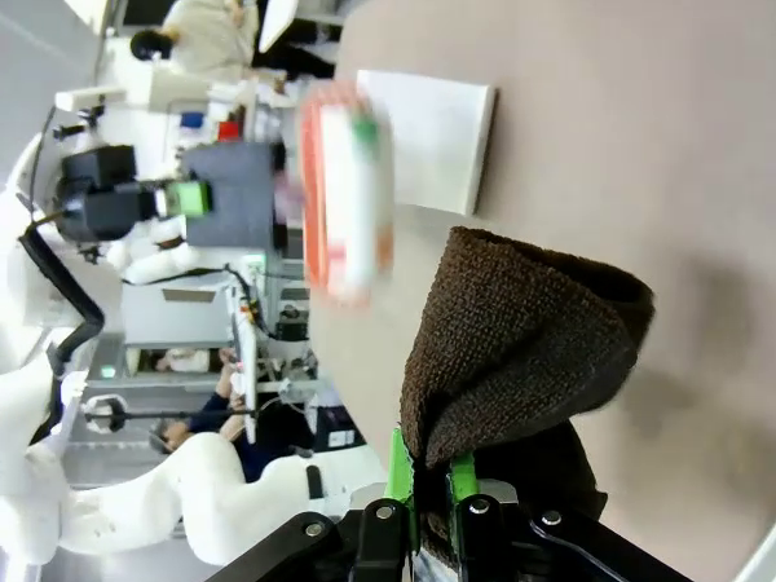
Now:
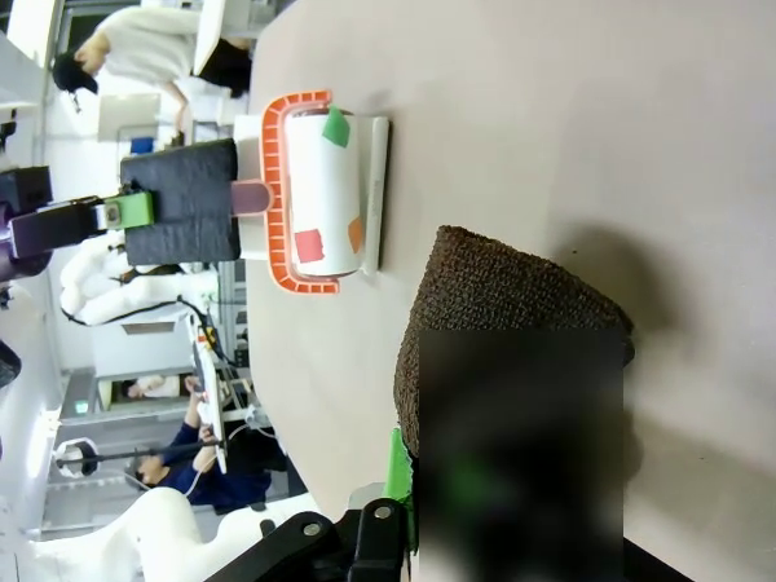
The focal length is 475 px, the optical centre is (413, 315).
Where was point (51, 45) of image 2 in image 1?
[108, 13]
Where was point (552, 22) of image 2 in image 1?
[644, 23]
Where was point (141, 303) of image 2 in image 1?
[188, 267]
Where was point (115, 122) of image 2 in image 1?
[168, 95]
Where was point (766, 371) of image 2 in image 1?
out of view
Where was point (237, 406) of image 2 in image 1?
[271, 379]
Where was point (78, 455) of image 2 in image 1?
[107, 411]
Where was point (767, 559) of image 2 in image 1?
out of view
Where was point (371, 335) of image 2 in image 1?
hidden
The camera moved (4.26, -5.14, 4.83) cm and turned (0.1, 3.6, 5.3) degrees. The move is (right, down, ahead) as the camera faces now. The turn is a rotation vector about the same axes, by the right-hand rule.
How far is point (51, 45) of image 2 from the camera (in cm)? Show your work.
Same point in image 1: (108, 13)
Lens distortion: too large to triangulate
Depth ≈ 338.5 cm
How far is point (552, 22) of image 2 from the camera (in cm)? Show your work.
Same point in image 1: (644, 23)
Lens distortion: too large to triangulate
Depth ≈ 17.2 cm
